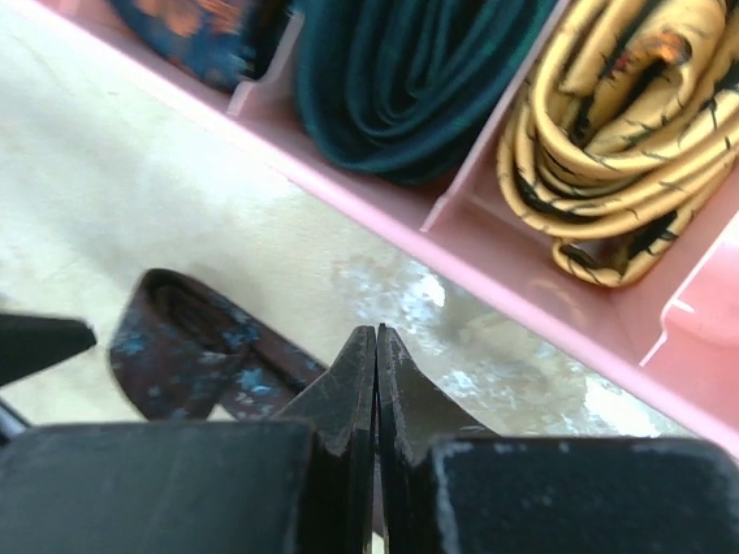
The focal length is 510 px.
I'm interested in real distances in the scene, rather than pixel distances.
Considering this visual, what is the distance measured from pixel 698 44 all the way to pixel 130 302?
0.21 meters

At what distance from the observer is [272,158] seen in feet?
0.41

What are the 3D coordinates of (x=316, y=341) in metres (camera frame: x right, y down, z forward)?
(-0.023, 0.029, 0.229)

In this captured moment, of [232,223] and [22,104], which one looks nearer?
[232,223]

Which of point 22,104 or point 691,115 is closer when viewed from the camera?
point 691,115

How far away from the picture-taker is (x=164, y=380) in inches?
7.91

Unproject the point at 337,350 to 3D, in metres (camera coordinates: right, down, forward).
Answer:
(-0.014, 0.032, 0.227)

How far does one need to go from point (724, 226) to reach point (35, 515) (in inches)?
5.35

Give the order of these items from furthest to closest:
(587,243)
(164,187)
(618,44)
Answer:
(164,187)
(587,243)
(618,44)

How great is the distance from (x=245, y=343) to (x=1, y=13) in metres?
0.20

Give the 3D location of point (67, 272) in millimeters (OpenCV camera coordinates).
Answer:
(-156, -2, 265)

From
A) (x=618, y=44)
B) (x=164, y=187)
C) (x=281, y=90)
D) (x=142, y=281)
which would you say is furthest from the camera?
(x=164, y=187)

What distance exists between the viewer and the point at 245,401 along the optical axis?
0.22 meters

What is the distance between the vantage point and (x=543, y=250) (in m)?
0.17

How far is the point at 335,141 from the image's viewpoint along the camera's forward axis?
5.29 inches

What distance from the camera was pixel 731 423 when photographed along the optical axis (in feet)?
0.35

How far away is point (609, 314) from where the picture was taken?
5.54 inches

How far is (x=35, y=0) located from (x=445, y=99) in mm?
116

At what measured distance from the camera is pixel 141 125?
0.770 feet

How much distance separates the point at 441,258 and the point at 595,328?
0.04m

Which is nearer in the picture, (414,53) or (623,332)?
(623,332)

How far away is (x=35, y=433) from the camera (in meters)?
0.03

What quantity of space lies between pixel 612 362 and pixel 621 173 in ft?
0.14
